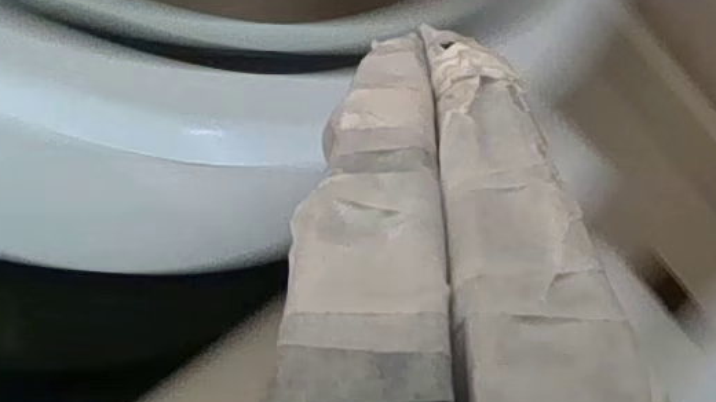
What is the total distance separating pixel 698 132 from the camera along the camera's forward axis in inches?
17.59

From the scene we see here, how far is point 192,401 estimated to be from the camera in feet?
0.974

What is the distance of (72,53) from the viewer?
206mm

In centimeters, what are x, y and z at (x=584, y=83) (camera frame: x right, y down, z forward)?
(11.4, -6.0, 44.4)

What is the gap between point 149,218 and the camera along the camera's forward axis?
0.828 feet

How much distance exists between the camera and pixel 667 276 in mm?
414

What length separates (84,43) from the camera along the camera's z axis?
0.210m

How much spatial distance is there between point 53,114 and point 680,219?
1.059 ft

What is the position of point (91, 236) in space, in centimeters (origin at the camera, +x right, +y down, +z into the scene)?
(-7.7, 1.0, 25.7)

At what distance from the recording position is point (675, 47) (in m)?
0.448

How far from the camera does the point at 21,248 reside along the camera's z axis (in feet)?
0.866

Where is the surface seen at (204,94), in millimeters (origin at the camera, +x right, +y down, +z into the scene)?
(-38, -27, 220)

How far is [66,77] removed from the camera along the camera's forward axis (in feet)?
0.670
